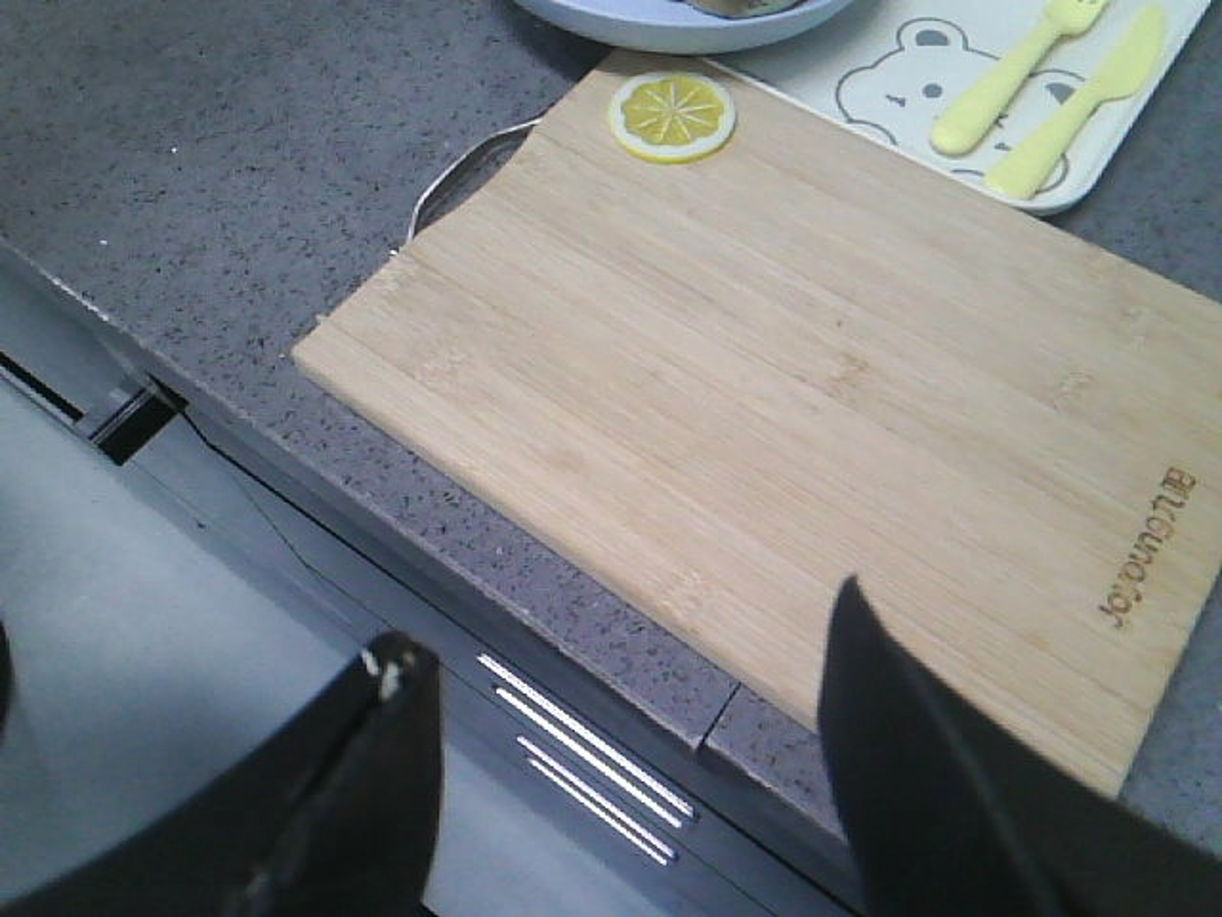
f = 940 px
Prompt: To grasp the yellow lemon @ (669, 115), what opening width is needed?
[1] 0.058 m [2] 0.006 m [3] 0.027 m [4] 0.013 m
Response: 1

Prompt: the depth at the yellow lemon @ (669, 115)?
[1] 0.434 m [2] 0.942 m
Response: 1

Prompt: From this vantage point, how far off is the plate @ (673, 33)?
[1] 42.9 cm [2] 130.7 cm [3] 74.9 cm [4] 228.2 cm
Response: 1

